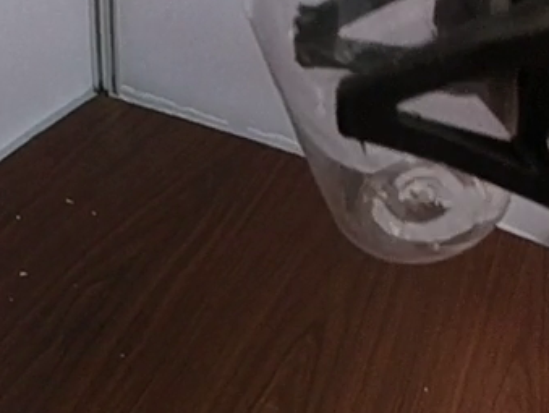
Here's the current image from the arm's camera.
The point at (175, 248) sits deeper in the scene than the point at (295, 72), by 38 cm.
The camera is separated from the point at (78, 89) by 76 cm.
The point at (457, 62) lies at roughly 13 cm from the camera.
From the point at (120, 13) to the point at (387, 246) it is 69 cm.
Measured from the camera, the closer of the point at (517, 36) and the point at (120, 13) is the point at (517, 36).
The Euclidean distance from the point at (175, 248) to the point at (517, 36) measures 44 cm.
